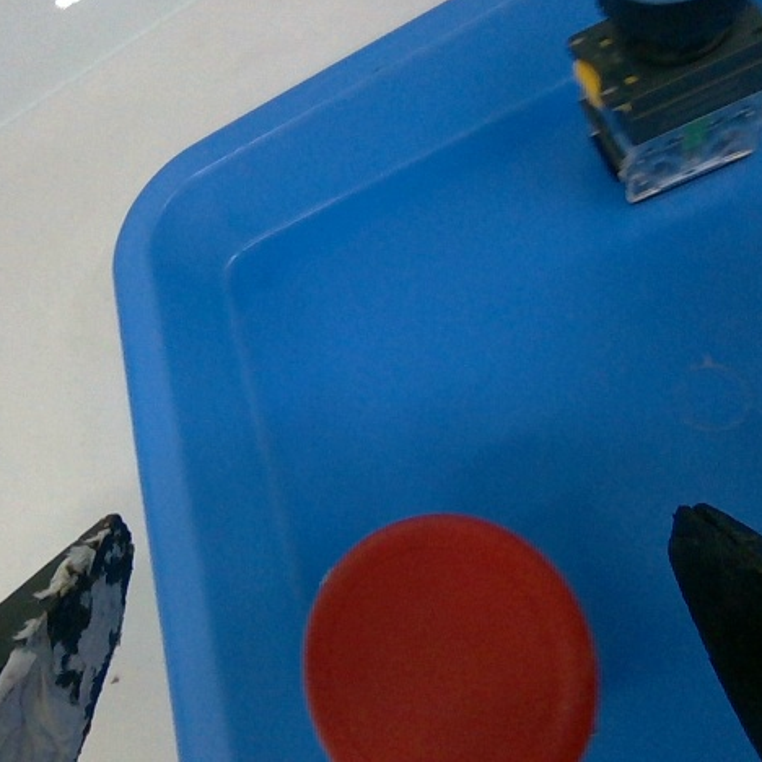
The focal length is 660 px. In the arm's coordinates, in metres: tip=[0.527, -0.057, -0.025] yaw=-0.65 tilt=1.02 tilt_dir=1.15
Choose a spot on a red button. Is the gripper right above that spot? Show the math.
Red button: pixel (453, 639)
Spot straight below the gripper: (400, 535)
Offset right in the image: about 0.010 m
Offset up in the image: about -0.016 m
Image right, in the arm's axes = (cos(yaw), sin(yaw)) = (cos(-0.65), sin(-0.65)) = (0.796, -0.605)
Image up, in the arm's axes = (-sin(yaw), cos(yaw)) = (0.605, 0.796)
Move = offset right * image right + offset up * image up = 0.010 * (0.796, -0.605) + (-0.016) * (0.605, 0.796) = (-0.002, -0.019) m
Target = tip + move = (0.527, -0.057) + (-0.002, -0.019) = (0.525, -0.076) m
Distance to move = sqrt((-0.002)^2 + (-0.019)^2) = 0.019 m
Lined up (within 0.02 m)? 0.019 < 0.02, so yes
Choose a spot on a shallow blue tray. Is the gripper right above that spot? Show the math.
Shallow blue tray: pixel (145, 388)
Spot straight below the gripper: (400, 535)
Offset right in the image: about -0.075 m
Offset up in the image: about 0.052 m
Image right, in the arm's axes = (cos(yaw), sin(yaw)) = (cos(-0.65), sin(-0.65)) = (0.796, -0.605)
Image up, in the arm's axes = (-sin(yaw), cos(yaw)) = (0.605, 0.796)
Move = offset right * image right + offset up * image up = -0.075 * (0.796, -0.605) + 0.052 * (0.605, 0.796) = (-0.028, 0.087) m
Target = tip + move = (0.527, -0.057) + (-0.028, 0.087) = (0.499, 0.030) m
Distance to move = sqrt((-0.028)^2 + 0.087^2) = 0.091 m
Lined up (within 0.02 m)? 0.091 >= 0.02, so no
